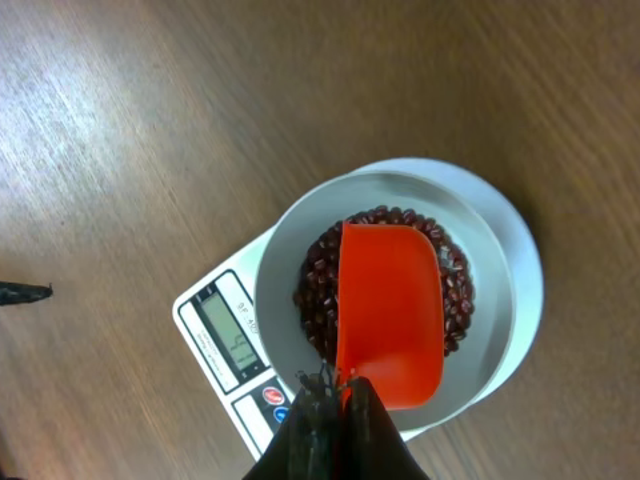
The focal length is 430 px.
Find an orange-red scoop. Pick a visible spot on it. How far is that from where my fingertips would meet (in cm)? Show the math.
Where the fingertips would meet: at (343, 398), depth ≈ 9.5 cm
Orange-red scoop: at (391, 295), depth ≈ 11.0 cm
Forward = object depth - fingertip depth = 11.0 - 9.5 = 1.5 cm
Right of the fingertips ≈ 1.2 cm
Down from the fingertips ≈ -2.1 cm
Straight-line distance = √(forward² + right² + down²) = √(1.5² + 1.2² + (-2.1)²) = 2.8 cm
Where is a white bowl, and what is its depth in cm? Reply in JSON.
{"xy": [362, 191], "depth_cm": 21.9}
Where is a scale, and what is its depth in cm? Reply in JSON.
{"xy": [212, 308], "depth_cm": 28.9}
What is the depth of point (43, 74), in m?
0.342
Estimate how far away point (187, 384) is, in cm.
31.3
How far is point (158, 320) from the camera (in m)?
0.318
